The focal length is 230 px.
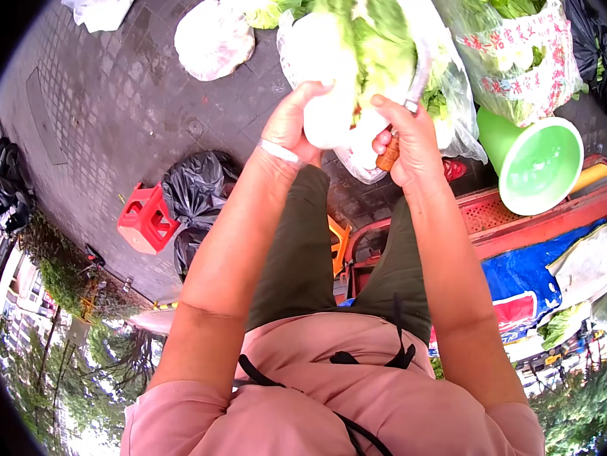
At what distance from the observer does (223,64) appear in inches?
21.62

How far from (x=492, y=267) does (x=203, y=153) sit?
3.829 feet

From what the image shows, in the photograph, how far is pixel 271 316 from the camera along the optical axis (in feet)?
1.231

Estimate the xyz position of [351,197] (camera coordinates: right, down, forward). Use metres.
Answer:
(0.208, -0.131, 0.989)

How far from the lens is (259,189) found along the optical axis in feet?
0.821

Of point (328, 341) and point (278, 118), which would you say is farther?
point (328, 341)

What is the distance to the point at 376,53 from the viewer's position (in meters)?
0.192

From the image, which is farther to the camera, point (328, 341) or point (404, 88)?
point (328, 341)

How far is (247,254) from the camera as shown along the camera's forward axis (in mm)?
238

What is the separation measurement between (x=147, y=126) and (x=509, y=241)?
1.532 meters

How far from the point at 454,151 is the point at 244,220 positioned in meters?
0.594

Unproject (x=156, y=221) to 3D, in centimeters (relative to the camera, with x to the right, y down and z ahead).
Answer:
(-93.7, -4.3, 126.3)

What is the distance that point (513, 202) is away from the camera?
456 mm

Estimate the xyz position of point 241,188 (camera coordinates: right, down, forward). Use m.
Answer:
(-0.070, -0.044, 0.251)

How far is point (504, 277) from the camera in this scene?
0.503 meters

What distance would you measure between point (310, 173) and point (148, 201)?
0.933 metres

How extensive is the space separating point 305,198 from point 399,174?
27.8 cm

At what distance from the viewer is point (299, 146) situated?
26.2 centimetres

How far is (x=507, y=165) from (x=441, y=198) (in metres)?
0.410

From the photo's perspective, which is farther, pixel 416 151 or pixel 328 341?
pixel 328 341

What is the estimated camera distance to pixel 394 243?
528 mm
